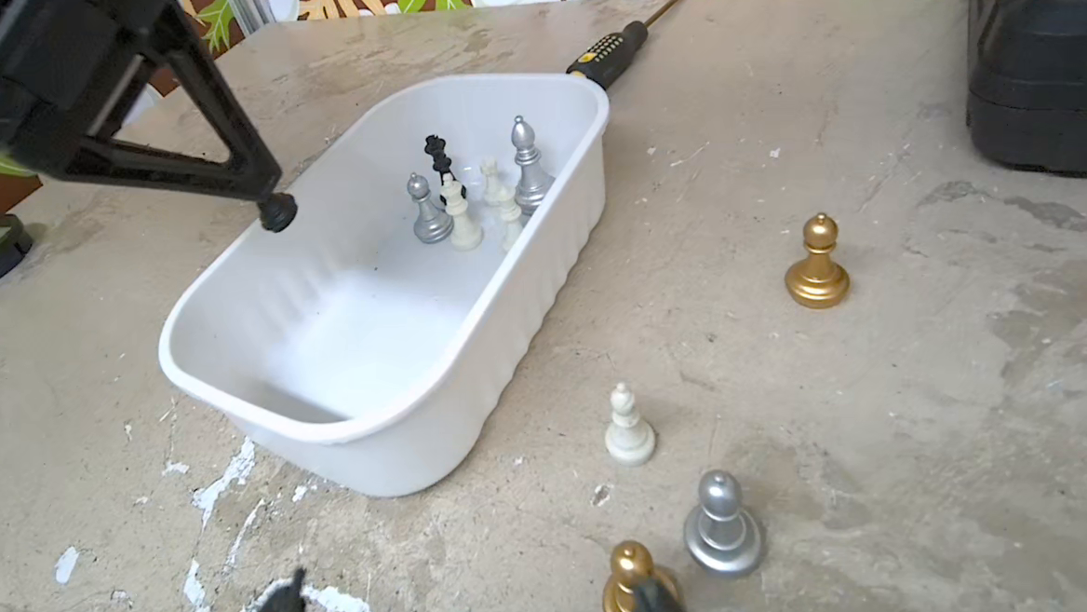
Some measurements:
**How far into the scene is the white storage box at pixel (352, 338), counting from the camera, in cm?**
35.2 cm

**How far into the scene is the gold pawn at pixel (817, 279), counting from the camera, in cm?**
27.8 cm

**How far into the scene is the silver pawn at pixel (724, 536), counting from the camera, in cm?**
21.0 cm

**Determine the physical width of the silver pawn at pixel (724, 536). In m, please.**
0.024 m

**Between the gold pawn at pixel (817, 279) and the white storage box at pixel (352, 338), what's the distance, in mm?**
233 mm

